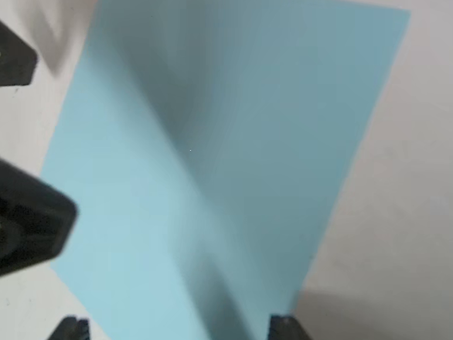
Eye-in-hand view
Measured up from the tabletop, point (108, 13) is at 0 centimetres.
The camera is 10 centimetres above the tabletop.
